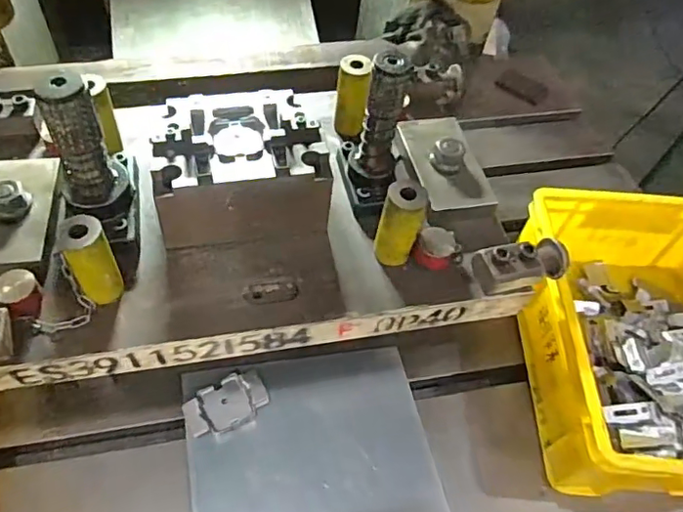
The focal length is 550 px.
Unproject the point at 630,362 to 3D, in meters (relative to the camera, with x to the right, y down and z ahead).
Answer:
(0.330, 0.123, 0.656)

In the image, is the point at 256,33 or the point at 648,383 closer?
the point at 648,383

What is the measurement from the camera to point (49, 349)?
0.508m

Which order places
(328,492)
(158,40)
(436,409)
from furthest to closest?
(158,40)
(436,409)
(328,492)

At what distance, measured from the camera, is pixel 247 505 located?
56.7 centimetres

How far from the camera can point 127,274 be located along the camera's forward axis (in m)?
0.547

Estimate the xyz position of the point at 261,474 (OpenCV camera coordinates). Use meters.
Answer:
(-0.087, 0.236, 0.585)

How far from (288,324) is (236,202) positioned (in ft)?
0.450

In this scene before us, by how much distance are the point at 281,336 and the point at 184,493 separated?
19.9cm

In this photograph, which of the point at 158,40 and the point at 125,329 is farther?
the point at 158,40

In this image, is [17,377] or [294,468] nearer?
[17,377]

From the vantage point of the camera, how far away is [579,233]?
2.524ft

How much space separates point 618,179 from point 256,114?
631mm

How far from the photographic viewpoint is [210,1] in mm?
1246

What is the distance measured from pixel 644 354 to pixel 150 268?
0.572 metres

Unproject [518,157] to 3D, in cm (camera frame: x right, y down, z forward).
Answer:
(29.6, -16.5, 94.6)

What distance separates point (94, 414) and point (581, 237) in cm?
66.6

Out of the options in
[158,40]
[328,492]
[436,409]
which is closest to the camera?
[328,492]

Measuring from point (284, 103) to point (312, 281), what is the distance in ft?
0.653

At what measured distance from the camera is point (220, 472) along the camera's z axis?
1.910ft

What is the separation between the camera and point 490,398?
66.5cm

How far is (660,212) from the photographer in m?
0.735

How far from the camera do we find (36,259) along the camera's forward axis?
53.9 cm
